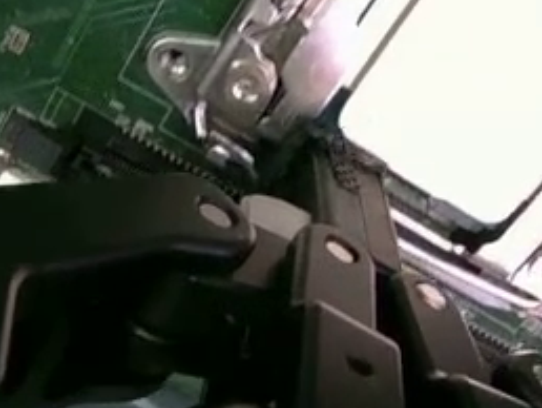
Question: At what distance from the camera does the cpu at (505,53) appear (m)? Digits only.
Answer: 0.143

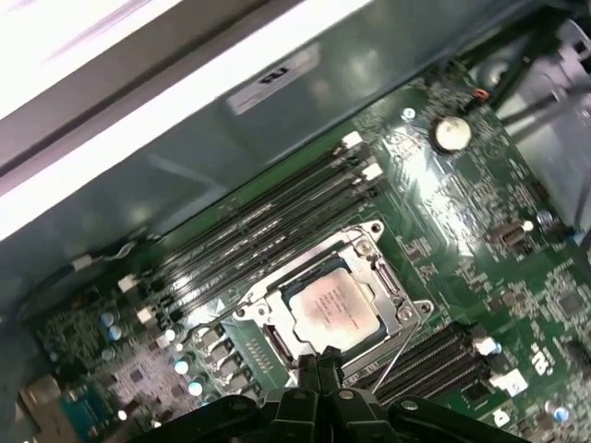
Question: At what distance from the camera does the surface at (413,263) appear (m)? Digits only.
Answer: 0.219

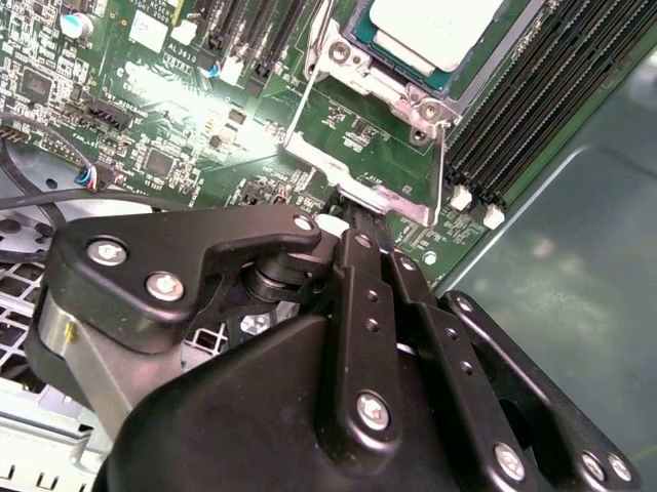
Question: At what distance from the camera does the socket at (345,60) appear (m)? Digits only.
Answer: 0.169

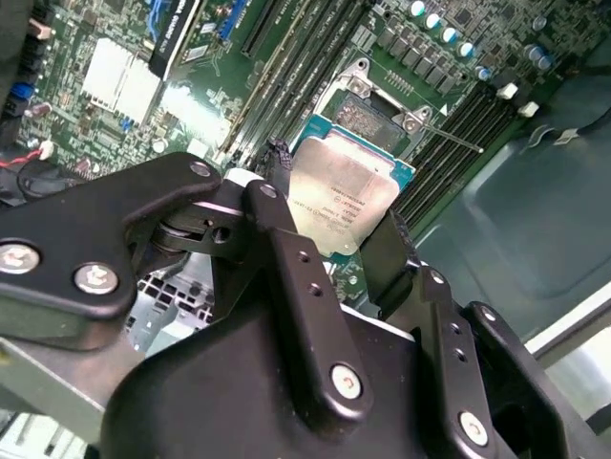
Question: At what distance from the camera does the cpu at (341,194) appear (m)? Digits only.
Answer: 0.150

